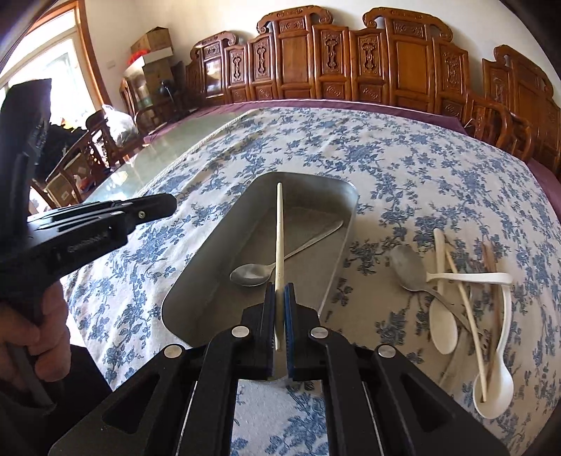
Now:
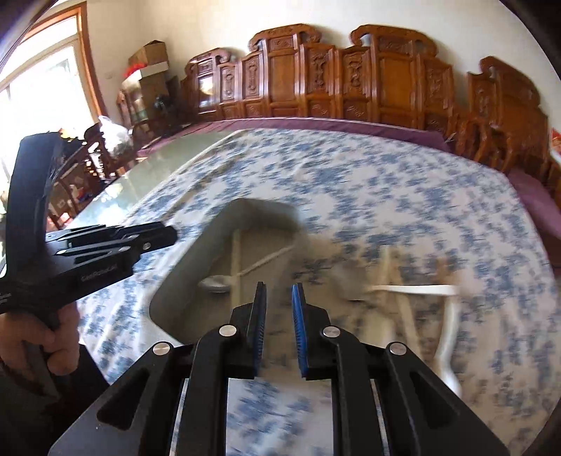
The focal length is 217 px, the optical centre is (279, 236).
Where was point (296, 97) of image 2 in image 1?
[308, 79]
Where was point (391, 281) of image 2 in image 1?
[449, 268]
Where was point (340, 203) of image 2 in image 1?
[380, 182]
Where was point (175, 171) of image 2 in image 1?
[186, 151]
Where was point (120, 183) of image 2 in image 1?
[125, 171]
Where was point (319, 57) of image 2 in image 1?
[332, 38]
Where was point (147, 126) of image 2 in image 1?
[152, 112]
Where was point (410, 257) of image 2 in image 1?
[459, 243]
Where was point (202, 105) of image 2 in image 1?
[209, 89]
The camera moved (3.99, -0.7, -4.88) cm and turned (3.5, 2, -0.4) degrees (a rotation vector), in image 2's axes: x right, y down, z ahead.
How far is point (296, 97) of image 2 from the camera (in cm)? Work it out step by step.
In image 1: (308, 79)
Lens distortion: too large to triangulate
Estimated depth ≈ 116.8 cm
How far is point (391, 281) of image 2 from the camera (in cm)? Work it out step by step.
In image 1: (449, 268)
Lens distortion: too large to triangulate
Estimated depth ≈ 23.6 cm
